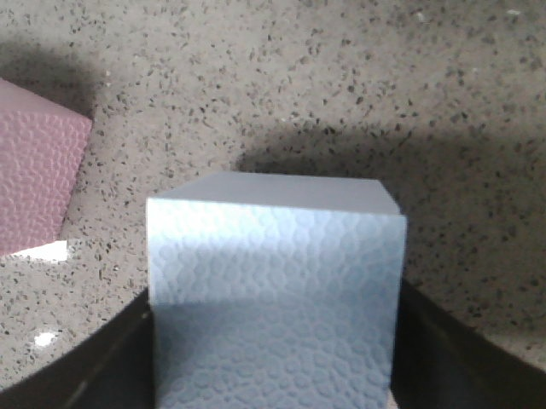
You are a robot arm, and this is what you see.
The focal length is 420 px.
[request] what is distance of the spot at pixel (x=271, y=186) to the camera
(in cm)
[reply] about 12.2 cm
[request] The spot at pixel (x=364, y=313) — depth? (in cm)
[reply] about 9.1 cm
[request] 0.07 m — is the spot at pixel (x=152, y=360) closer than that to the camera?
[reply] nope
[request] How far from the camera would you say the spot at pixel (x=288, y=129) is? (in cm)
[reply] about 16.1 cm
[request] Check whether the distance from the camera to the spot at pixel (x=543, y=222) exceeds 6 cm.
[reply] yep
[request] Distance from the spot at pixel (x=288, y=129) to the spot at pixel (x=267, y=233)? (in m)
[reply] about 0.077 m
